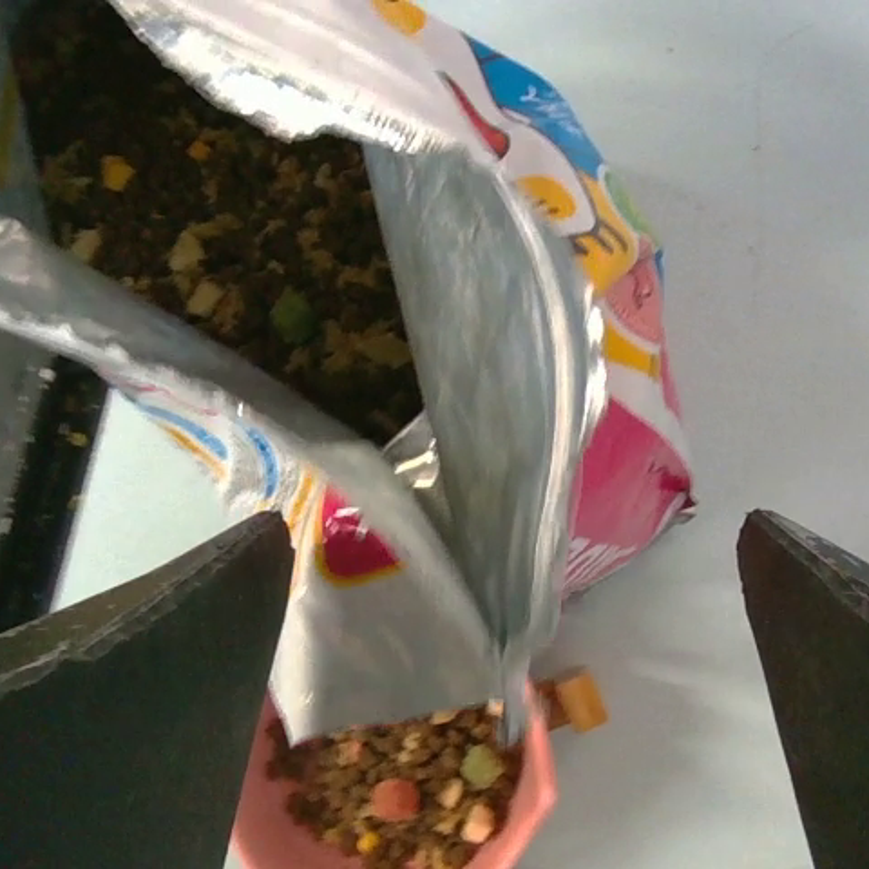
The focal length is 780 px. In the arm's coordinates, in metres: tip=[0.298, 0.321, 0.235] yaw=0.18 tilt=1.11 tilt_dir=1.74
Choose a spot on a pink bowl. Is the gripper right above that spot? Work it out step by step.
Pink bowl: pixel (268, 833)
Going straight down, the gripper lands at: (514, 526)
Gap right in the picture ≈ -0.094 m
Gap up in the picture ≈ -0.099 m
Picture right, in the arm's axes = (cos(yaw), sin(yaw)) = (cos(0.18), sin(0.18)) = (0.984, 0.179)
Picture up, in the arm's axes = (-sin(yaw), cos(yaw)) = (-0.179, 0.984)
Move = gap right * picture right + gap up * picture up = -0.094 * (0.984, 0.179) + (-0.099) * (-0.179, 0.984) = (-0.075, -0.114) m
Target = tip + move = (0.298, 0.321) + (-0.075, -0.114) = (0.223, 0.207) m
Distance to move = sqrt((-0.075)^2 + (-0.114)^2) = 0.136 m
Lined up (within 0.02 m)? 0.136 >= 0.02, so no
